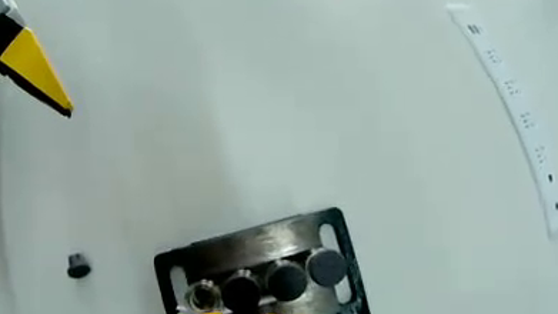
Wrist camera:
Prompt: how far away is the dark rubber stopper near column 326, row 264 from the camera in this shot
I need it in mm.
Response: 139 millimetres

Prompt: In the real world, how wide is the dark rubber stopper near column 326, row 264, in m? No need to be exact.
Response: 0.02 metres

